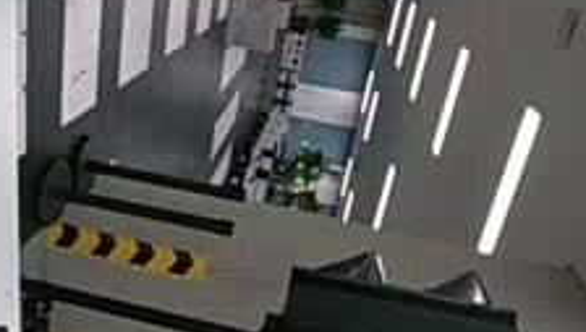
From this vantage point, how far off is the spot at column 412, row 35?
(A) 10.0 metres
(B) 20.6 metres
(A) 10.0 metres
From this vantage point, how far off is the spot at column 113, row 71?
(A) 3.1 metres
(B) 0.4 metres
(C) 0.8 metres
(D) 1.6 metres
(A) 3.1 metres
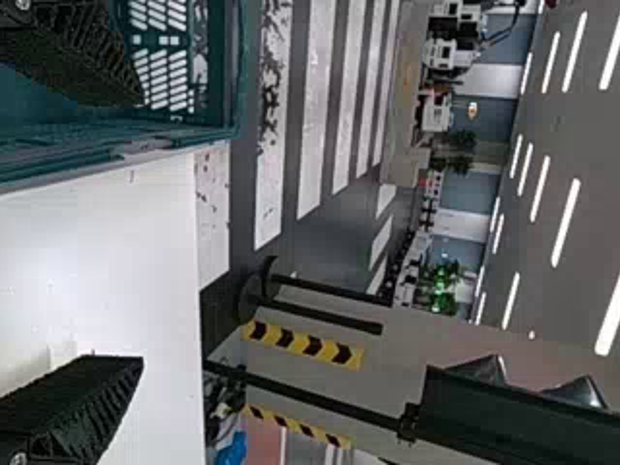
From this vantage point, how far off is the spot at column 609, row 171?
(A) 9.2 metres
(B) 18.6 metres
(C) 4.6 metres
(C) 4.6 metres
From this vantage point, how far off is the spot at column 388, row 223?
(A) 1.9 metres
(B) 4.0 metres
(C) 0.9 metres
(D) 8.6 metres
(D) 8.6 metres
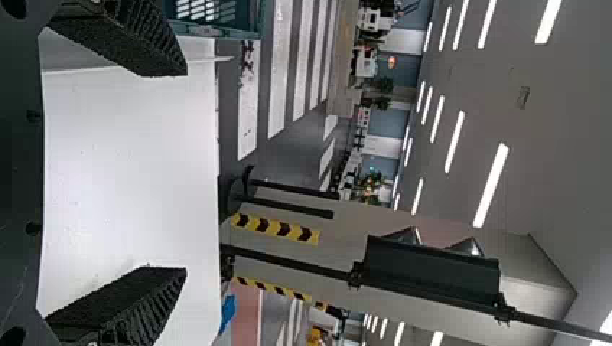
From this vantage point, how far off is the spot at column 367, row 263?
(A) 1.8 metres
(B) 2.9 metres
(A) 1.8 metres
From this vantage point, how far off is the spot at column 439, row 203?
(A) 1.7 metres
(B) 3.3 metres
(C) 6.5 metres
(C) 6.5 metres
